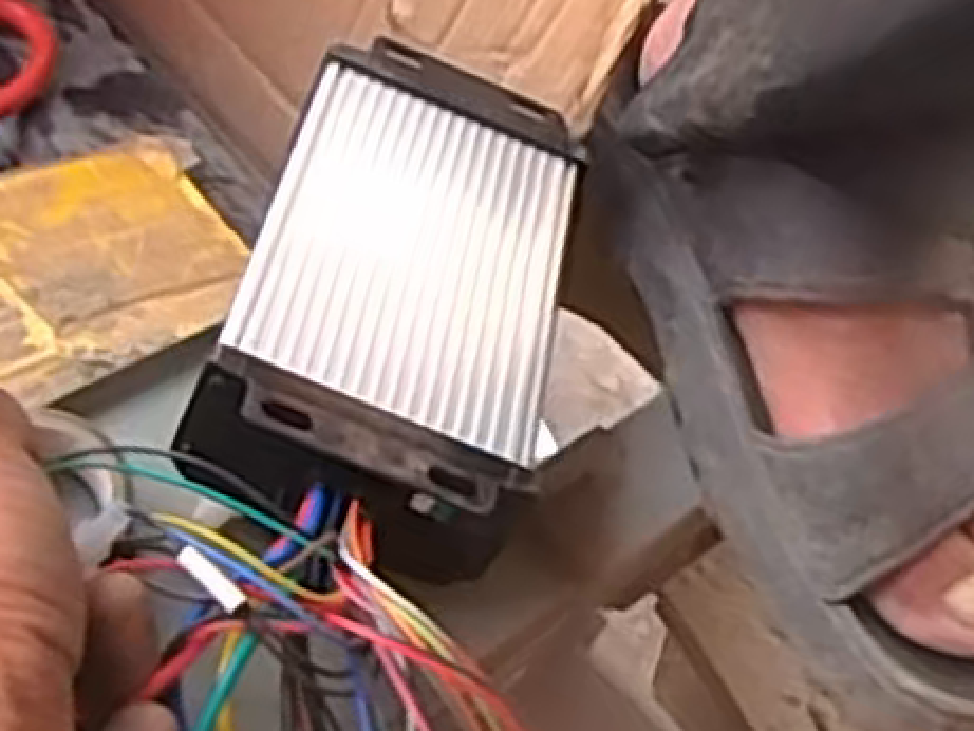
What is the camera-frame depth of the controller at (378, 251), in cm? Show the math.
Edge pixels: (494, 87), (354, 466)
Physical size across the line of sight ≈ 11.6 cm
Apparent size = √((494 - 354)² + (466 - 87)²) = 404 px
Focal length ≈ 1490 px
Depth = focal length · physical size / apparent size = 1490 · 11.6 / 404 = 42.8 cm
